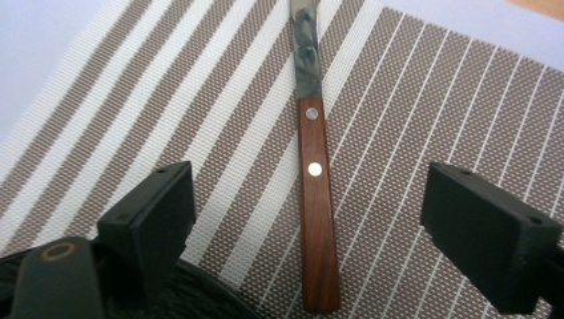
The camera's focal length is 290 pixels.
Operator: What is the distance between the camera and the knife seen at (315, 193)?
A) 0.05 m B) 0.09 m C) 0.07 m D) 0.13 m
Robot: D) 0.13 m
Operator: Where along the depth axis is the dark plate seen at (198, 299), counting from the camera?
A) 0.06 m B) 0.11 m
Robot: B) 0.11 m
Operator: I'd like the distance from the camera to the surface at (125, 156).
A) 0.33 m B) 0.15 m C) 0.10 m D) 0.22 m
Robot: B) 0.15 m
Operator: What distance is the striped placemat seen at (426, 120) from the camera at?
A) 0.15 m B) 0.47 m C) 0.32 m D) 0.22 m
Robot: A) 0.15 m
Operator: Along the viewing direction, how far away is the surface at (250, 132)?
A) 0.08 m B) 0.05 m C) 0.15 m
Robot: C) 0.15 m
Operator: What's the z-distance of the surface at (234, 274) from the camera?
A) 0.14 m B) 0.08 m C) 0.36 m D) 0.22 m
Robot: A) 0.14 m
